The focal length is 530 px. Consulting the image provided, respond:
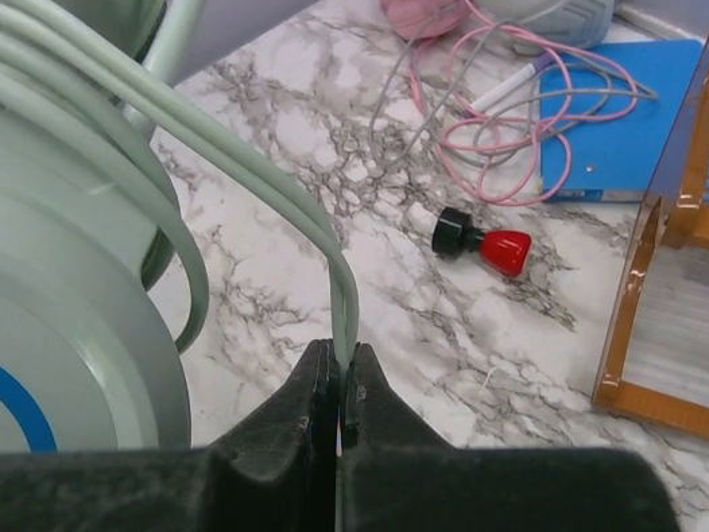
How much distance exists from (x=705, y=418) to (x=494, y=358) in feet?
0.464

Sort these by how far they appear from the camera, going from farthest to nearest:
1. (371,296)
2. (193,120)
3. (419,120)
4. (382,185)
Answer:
(419,120) → (382,185) → (371,296) → (193,120)

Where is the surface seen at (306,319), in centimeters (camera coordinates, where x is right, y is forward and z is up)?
(-4.0, 44.9, -4.6)

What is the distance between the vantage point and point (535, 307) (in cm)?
41.5

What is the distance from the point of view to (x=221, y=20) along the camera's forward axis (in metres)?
0.717

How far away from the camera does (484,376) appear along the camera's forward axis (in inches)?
15.40

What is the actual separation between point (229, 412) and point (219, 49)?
0.529m

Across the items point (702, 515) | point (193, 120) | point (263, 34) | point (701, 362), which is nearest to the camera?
point (193, 120)

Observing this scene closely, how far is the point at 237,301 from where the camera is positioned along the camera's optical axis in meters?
0.474

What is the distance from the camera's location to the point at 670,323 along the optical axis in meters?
0.385

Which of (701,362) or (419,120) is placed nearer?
(701,362)

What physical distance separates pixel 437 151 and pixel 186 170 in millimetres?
272

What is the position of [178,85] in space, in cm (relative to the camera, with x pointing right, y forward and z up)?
(-22.1, 67.7, 22.7)

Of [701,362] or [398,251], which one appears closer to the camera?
[701,362]

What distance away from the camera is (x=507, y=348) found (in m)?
0.400

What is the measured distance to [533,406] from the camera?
37.2cm

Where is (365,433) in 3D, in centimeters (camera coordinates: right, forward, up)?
(0.2, 8.2, -2.6)

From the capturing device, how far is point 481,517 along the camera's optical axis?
0.097ft

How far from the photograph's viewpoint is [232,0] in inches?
27.98

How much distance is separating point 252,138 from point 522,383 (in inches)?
15.42

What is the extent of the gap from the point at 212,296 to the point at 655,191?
366 mm

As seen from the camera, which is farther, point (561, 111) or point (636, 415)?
point (561, 111)

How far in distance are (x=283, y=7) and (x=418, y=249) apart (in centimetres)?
48.1
